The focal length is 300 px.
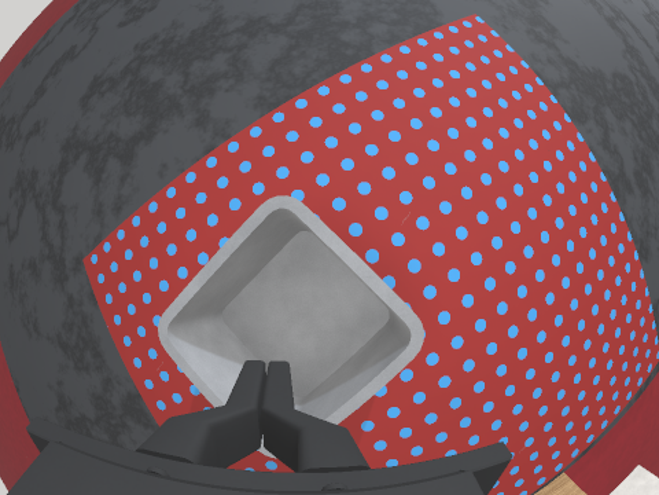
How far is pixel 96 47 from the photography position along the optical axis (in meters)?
0.25

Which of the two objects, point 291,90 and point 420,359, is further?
point 291,90

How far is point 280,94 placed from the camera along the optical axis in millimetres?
223

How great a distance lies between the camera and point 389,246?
0.21 meters

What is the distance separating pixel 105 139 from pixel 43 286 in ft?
0.61

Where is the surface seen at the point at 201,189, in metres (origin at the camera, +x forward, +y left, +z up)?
(0.220, 0.102, 0.047)

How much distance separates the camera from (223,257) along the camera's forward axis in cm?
13.6

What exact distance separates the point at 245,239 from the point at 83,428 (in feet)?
1.05

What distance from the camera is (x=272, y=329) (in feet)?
0.67

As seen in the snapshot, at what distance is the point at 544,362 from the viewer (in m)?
0.19

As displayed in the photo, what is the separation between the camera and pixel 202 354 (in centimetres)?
15.0

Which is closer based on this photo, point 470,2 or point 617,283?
point 617,283

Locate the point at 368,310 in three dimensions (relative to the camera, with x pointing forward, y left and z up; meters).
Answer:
(0.200, -0.027, -0.042)

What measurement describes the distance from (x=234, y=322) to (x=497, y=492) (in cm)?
28.7

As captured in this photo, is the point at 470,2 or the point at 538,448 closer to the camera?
the point at 538,448

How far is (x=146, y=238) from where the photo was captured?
0.22 meters

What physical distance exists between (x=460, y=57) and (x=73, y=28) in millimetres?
588
